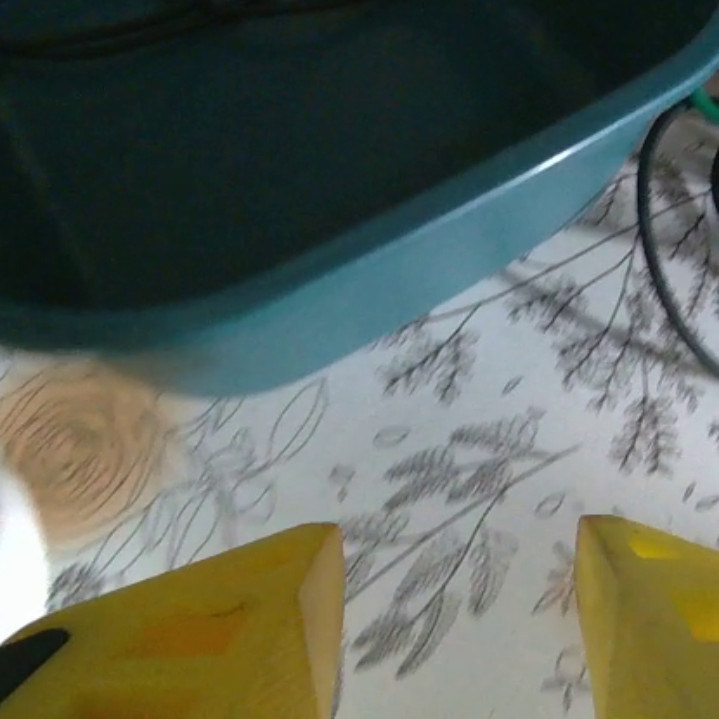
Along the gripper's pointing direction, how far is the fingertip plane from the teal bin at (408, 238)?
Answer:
0.7 in in the pointing direction.
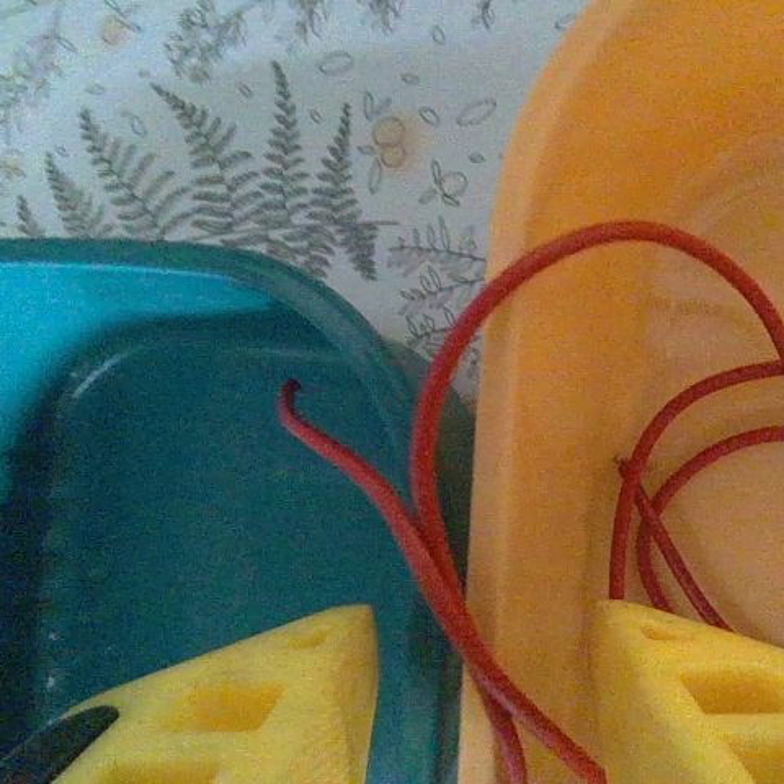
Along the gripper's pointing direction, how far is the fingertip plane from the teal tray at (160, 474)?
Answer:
3.6 in in the pointing direction.
